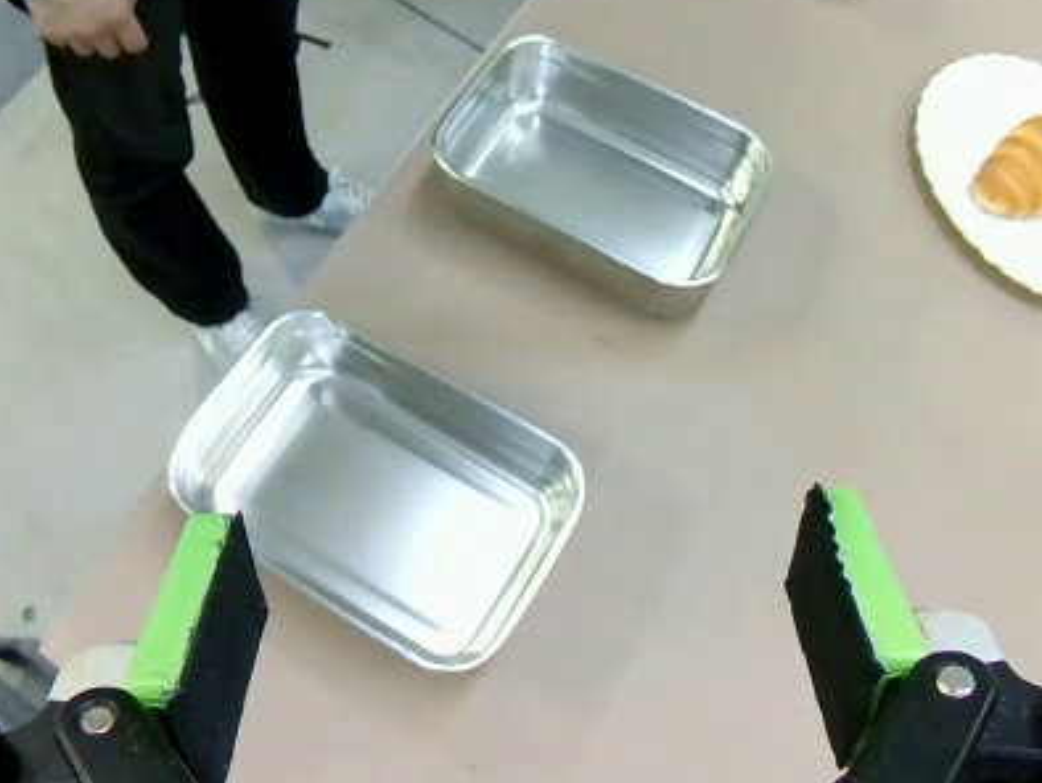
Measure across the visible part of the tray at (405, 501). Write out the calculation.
Actual size ≈ 13.0 cm
Edge pixels: (309, 595), (438, 380)
Apparent size = √((438 - 309)² + (595 - 380)²) = 251 px
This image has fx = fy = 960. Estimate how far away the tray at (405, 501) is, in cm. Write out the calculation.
Depth = focal length × actual size / apparent size = 960 × 13.0 / 251 = 49.7 cm
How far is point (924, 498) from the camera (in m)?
0.505
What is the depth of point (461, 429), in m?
0.497
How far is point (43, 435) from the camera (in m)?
1.462
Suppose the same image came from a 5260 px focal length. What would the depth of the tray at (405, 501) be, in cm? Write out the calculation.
Depth = focal length × actual size / apparent size = 5260 × 13.0 / 251 = 272.4 cm
